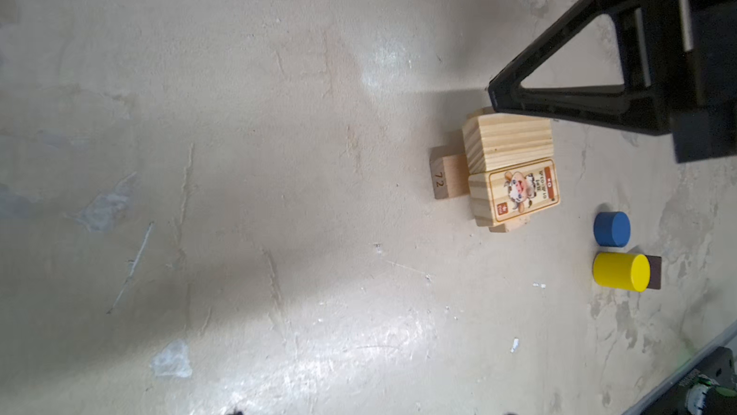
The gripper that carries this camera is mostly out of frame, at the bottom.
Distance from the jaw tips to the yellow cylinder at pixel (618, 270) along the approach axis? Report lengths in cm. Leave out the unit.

16

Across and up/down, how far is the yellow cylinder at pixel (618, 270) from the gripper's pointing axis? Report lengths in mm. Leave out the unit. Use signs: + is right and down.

[214, 70]

